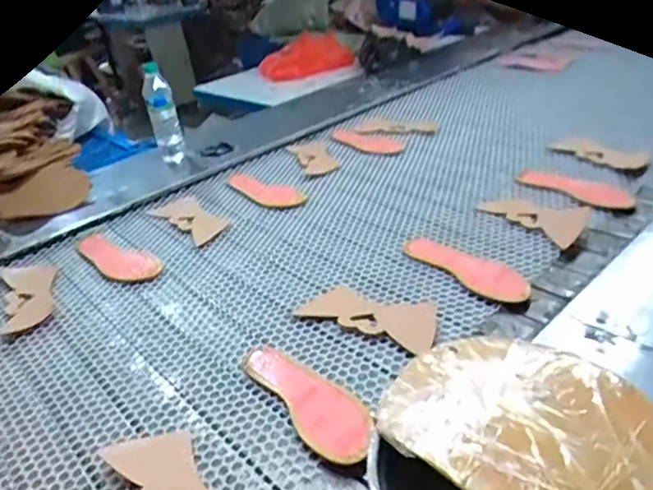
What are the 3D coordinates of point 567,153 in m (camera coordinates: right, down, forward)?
(0.499, -0.190, 1.135)

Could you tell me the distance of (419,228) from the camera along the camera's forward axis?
38.20 inches

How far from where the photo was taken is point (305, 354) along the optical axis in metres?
0.73

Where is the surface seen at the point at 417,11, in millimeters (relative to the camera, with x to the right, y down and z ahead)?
(373, -953, 2239)

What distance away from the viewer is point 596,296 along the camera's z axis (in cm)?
70.2

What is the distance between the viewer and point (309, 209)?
109.2 centimetres

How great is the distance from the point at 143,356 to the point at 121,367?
0.03 meters

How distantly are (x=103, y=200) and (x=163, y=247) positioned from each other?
0.25 meters

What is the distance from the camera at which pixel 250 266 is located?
0.94 m

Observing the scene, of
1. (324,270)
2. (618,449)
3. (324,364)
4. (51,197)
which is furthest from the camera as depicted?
(51,197)

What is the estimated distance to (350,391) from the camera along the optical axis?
2.142 feet

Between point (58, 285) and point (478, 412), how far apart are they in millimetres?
756

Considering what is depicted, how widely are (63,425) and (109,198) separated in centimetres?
62.3

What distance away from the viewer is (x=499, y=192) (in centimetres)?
112.3

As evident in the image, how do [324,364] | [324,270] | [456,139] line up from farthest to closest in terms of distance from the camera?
[456,139] > [324,270] > [324,364]

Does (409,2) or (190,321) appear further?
(409,2)

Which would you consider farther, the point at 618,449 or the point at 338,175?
the point at 338,175

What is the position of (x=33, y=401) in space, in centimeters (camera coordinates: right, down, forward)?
(-38.5, 20.5, 71.8)

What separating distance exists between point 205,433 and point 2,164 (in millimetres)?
884

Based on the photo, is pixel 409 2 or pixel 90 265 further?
pixel 409 2

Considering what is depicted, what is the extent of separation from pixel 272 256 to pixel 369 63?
52.10 inches

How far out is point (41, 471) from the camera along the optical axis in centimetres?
62.1

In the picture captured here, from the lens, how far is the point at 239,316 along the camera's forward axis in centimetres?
81.7
